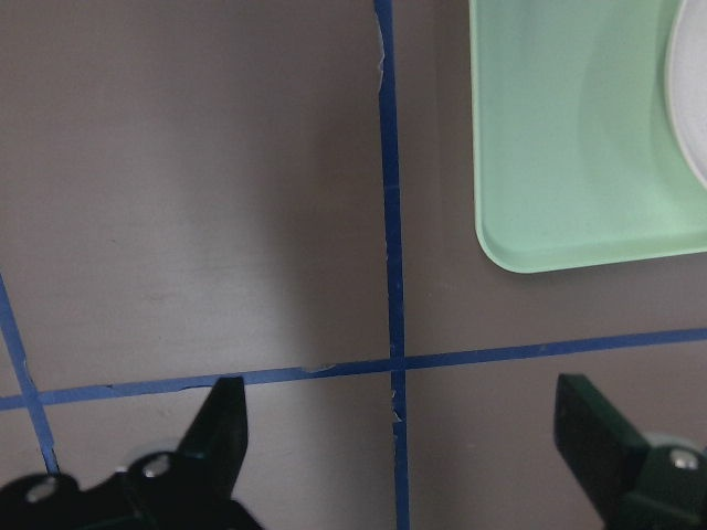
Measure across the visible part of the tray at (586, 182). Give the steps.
Real span ≈ 12.4 cm
Opposite edges: (474, 137), (671, 132)
Apparent span = √((671 − 474)² + (137 − 132)²) = 197 px
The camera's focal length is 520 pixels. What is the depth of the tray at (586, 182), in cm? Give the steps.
Distance = focal length × real span ÷ apparent span = 520 × 12.4 ÷ 197 = 32.7 cm
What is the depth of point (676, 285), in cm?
35.0
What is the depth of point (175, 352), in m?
0.333
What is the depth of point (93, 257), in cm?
30.9
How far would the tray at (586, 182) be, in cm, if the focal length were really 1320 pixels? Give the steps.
Distance = focal length × real span ÷ apparent span = 1320 × 12.4 ÷ 197 = 83.1 cm
